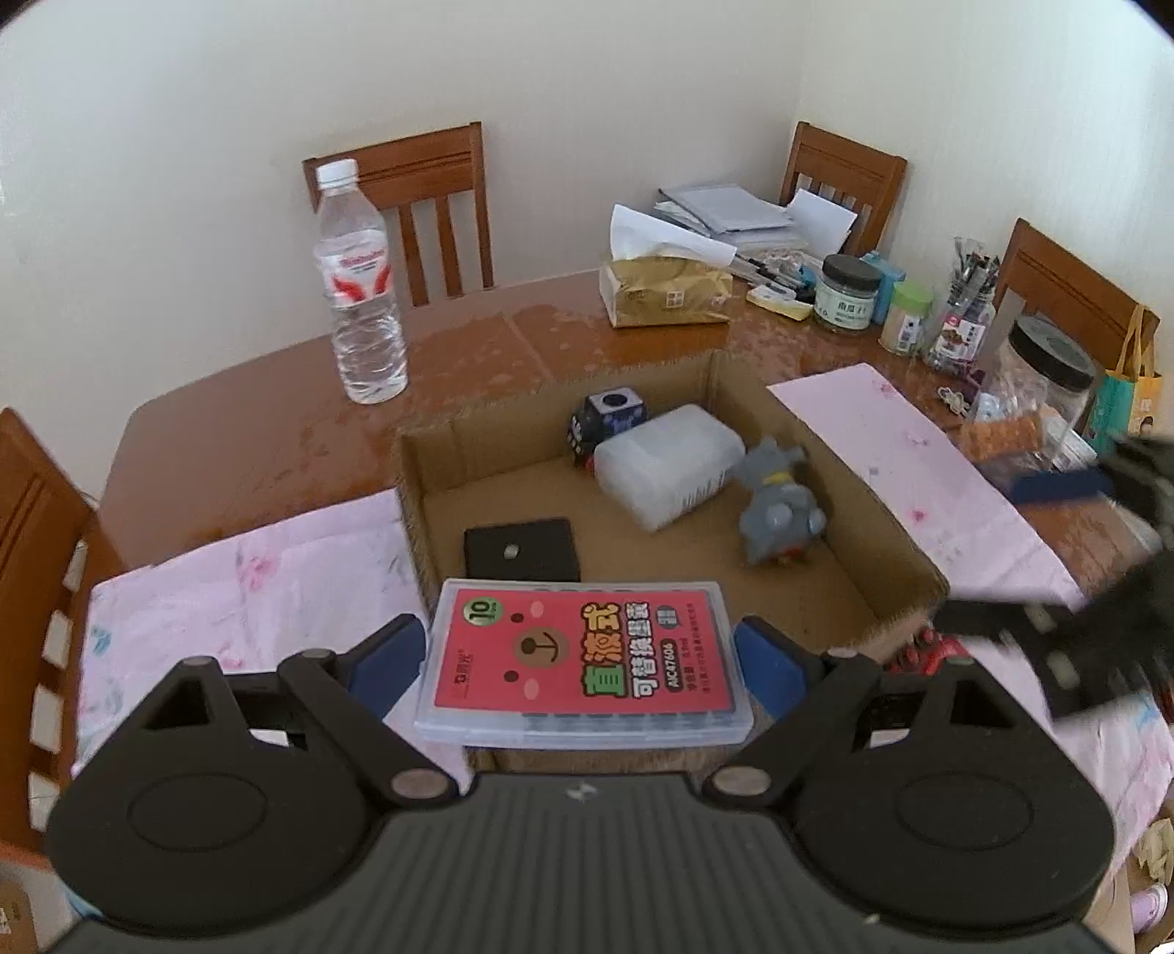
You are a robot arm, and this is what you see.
Query: Find the distance between the tissue pack and the camera. Report lengths in meters. A rough figure will do.
Result: About 0.52 m from the camera.
Query: Estimate the distance from the camera to the cardboard box @ x=499, y=461. Report lengths in meters. A rough figure will do.
Result: Depth: 0.38 m.
Query: I need the length of the red label. Report lengths in meters. A rough figure will do.
Result: Looks like 0.07 m.
